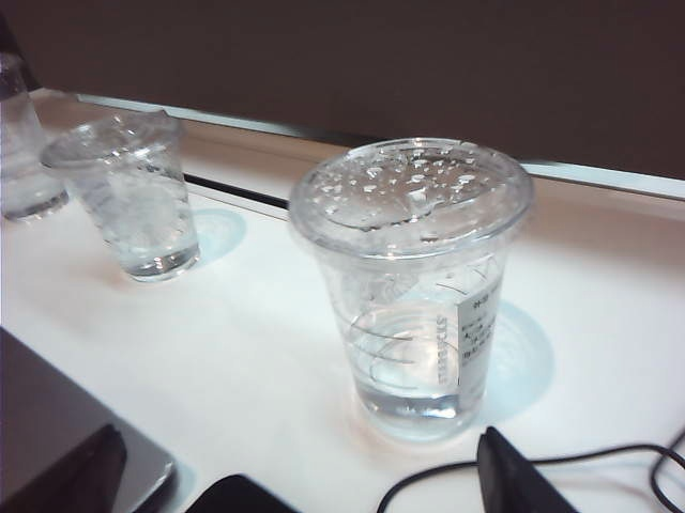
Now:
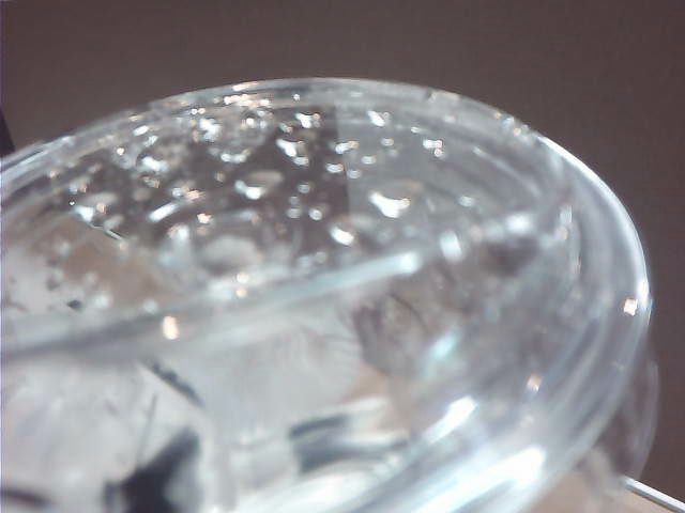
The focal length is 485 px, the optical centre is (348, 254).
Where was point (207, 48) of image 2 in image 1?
out of view
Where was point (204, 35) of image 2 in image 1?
out of view
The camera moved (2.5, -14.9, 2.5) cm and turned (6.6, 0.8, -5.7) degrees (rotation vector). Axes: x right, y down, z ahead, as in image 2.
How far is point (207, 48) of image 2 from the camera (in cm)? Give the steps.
Match in image 1: out of view, so can't triangulate
Depth by eye ≈ 42.5 cm
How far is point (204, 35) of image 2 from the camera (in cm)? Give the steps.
Match in image 1: out of view, so can't triangulate
Depth by eye ≈ 42.0 cm
